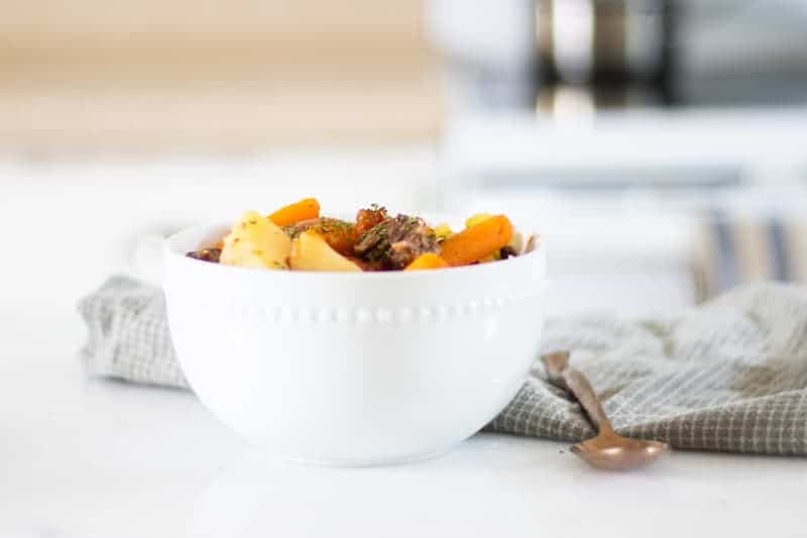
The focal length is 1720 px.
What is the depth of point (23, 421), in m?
0.70
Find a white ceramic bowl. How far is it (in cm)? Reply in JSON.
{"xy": [354, 352], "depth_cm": 60.3}
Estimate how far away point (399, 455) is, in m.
0.63
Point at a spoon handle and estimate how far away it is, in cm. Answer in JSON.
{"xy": [577, 388], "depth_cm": 68.5}
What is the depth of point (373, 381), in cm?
60.6
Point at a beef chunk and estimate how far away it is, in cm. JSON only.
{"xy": [396, 242], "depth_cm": 62.7}
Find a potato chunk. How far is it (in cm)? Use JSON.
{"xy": [317, 254], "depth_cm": 60.9}
